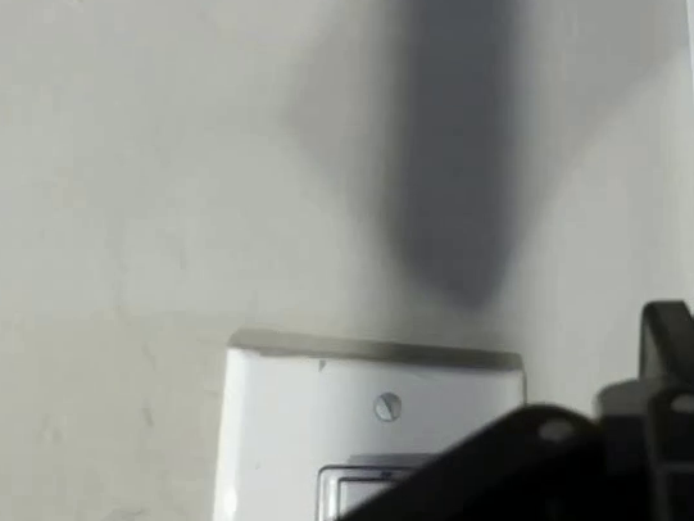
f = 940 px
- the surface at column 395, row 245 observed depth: 269 millimetres
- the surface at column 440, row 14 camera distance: 296 millimetres
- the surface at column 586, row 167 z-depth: 295 millimetres
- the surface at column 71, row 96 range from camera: 258 millimetres
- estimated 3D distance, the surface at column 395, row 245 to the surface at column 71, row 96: 91 millimetres
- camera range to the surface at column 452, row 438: 250 millimetres
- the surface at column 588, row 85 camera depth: 304 millimetres
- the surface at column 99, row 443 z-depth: 235 millimetres
